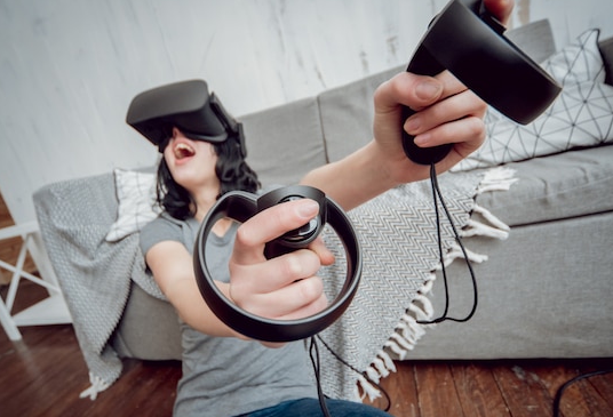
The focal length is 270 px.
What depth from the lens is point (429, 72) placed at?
28cm

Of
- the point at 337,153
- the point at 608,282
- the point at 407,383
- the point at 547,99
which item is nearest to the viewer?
the point at 547,99

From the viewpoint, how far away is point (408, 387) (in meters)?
0.75

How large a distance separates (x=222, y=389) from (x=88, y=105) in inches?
80.7

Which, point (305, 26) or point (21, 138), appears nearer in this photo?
point (305, 26)

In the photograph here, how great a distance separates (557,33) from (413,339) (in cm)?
145

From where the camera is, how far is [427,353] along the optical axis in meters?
0.77

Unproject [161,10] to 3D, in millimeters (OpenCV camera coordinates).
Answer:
(-806, -1097, 1490)

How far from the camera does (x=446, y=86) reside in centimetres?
29

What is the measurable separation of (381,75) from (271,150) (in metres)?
0.61

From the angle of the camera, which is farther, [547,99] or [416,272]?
[416,272]

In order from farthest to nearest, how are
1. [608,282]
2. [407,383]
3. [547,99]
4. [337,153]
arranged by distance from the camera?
[337,153]
[407,383]
[608,282]
[547,99]

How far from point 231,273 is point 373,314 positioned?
0.55 metres

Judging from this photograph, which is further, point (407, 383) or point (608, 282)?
point (407, 383)

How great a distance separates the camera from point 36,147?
1.89 meters

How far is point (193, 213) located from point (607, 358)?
1136 mm

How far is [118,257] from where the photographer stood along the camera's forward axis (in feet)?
2.98

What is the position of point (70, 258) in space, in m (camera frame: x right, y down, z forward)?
(-0.86, 0.18, 0.95)

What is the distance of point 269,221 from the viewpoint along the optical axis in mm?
227

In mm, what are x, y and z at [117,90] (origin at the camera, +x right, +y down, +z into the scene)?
(-1198, -742, 1679)

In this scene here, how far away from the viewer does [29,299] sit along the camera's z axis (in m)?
2.12

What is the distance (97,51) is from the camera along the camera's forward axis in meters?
1.64

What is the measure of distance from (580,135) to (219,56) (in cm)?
158
